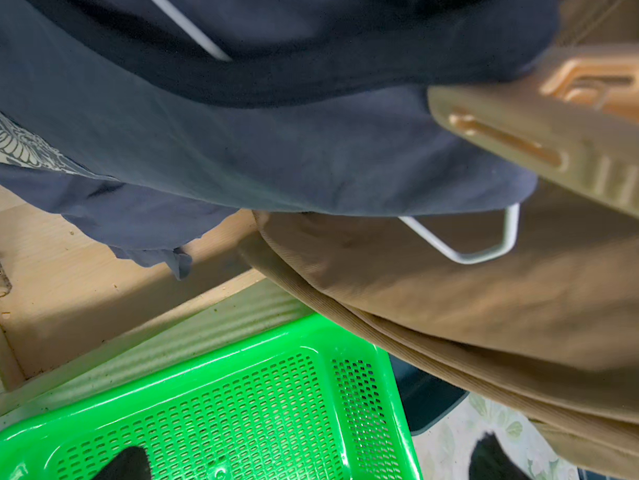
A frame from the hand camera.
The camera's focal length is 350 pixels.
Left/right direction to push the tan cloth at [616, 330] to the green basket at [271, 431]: left.
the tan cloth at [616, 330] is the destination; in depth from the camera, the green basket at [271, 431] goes closer
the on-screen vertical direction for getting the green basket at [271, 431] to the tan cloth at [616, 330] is up
